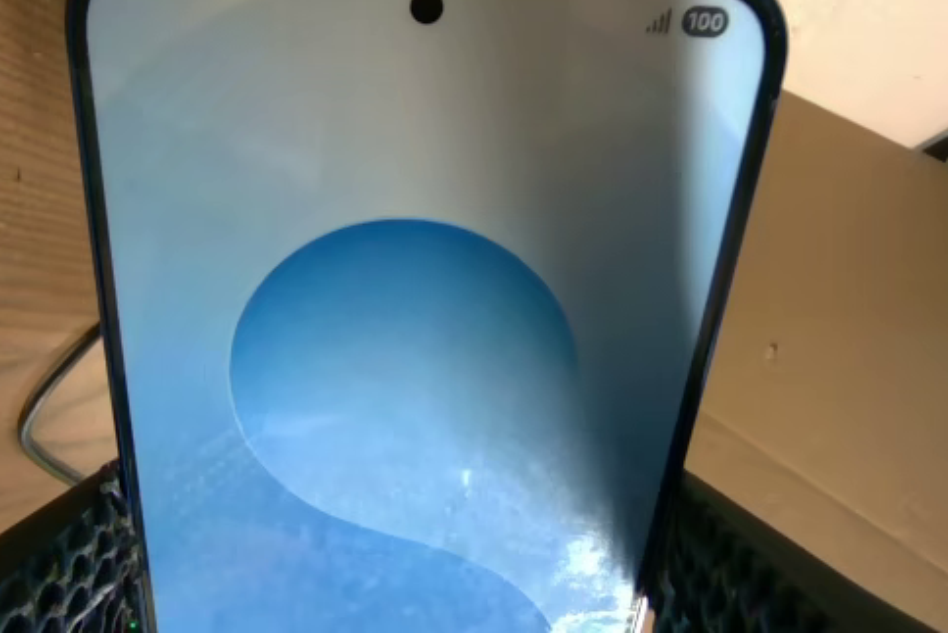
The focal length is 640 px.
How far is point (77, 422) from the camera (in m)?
0.307
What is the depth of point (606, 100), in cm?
6.8
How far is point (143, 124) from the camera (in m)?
0.070
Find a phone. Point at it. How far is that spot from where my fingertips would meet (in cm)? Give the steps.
Where the fingertips would meet: pixel (392, 506), depth ~ 9.5 cm
Phone: pixel (422, 144), depth ~ 7.0 cm
Forward = object depth - fingertip depth = 7.0 - 9.5 = -2.5 cm
Right of the fingertips ~ 0.4 cm
Down from the fingertips ~ -4.9 cm
Total distance = sqrt(forward**2 + right**2 + down**2) = sqrt((-2.5)**2 + 0.4**2 + (-4.9)**2) = 5.5 cm
